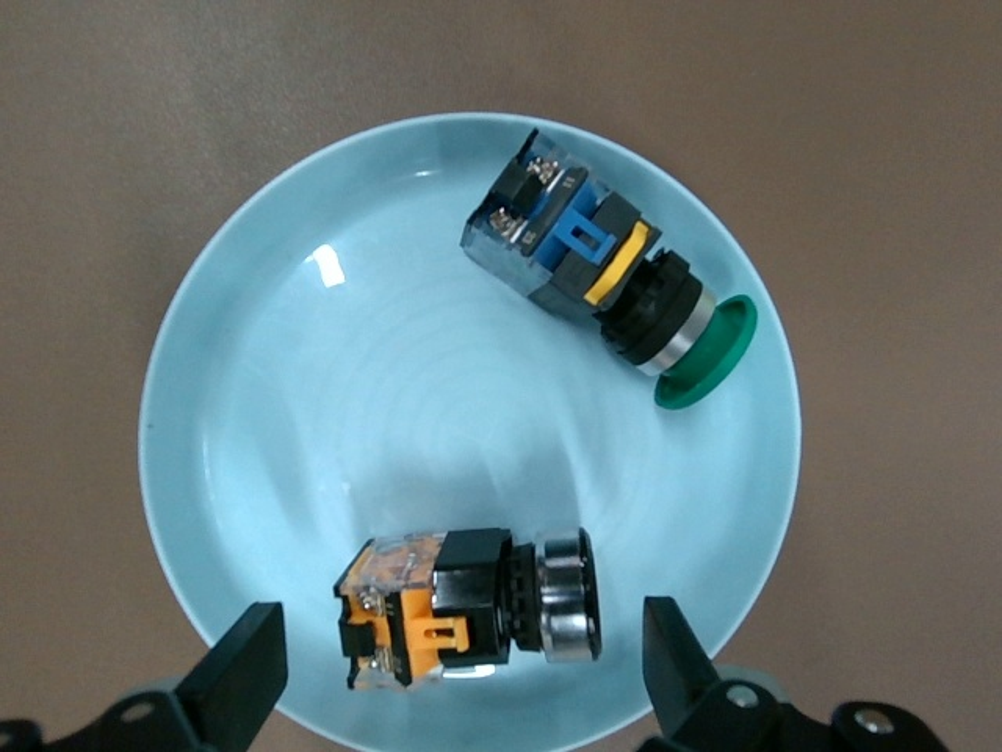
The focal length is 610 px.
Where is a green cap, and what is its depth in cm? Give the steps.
Position in the image: (713, 357)
Edges: (667, 408), (752, 304)
Apparent span = √((752 - 667)² + (408 - 304)²) = 134 px
Real span ≈ 3.6 cm
Depth = focal length · real span / apparent span = 610 · 3.6 / 134 = 16.4 cm
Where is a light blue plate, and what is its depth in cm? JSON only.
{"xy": [312, 406], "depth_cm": 18.1}
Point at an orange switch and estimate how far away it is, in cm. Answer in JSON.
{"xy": [445, 611], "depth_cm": 15.1}
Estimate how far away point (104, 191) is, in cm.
17.2
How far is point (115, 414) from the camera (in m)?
0.177
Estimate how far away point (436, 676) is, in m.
0.157
